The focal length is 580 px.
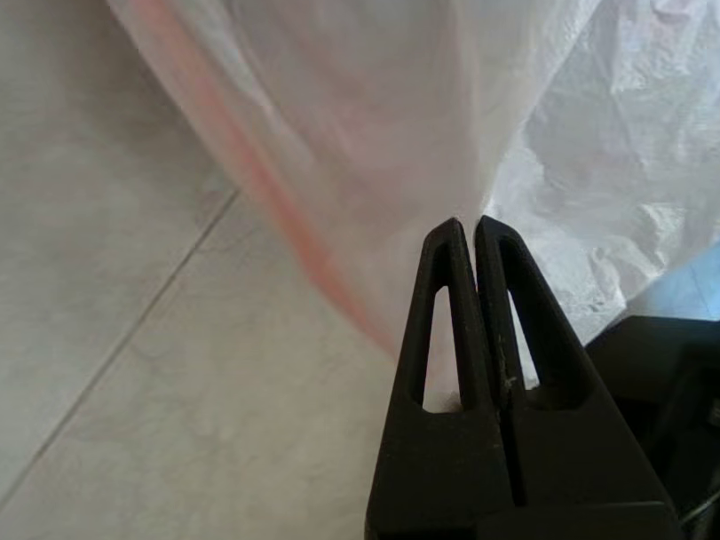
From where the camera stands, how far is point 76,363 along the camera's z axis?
1.018ft

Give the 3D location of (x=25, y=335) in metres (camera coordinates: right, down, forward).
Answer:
(-0.159, 0.031, 0.294)

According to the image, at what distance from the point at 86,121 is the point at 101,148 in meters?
0.015

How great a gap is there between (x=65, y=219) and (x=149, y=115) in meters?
0.070

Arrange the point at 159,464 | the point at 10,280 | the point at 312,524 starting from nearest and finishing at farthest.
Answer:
the point at 10,280, the point at 159,464, the point at 312,524

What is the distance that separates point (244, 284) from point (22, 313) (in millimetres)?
117

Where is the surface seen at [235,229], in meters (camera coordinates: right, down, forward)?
(-0.074, -0.025, 0.359)

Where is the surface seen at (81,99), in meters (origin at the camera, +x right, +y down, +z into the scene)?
(-0.136, -0.085, 0.298)

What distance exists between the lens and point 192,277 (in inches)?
13.56

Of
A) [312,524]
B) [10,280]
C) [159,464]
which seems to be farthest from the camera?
[312,524]

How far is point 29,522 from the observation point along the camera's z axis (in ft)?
1.000

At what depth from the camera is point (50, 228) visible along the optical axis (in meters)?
0.296

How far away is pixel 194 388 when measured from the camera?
13.88 inches

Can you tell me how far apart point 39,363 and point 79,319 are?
0.027m

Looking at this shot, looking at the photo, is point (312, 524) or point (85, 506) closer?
point (85, 506)

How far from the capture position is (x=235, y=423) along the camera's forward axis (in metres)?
0.372

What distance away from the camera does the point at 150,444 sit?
33.9 centimetres

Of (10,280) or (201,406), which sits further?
(201,406)

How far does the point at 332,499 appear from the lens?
426 millimetres

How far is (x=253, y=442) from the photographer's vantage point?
1.253 ft

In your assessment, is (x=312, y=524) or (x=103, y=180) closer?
(x=103, y=180)

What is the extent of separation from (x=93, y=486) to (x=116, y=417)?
37mm

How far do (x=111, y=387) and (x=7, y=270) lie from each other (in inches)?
3.10
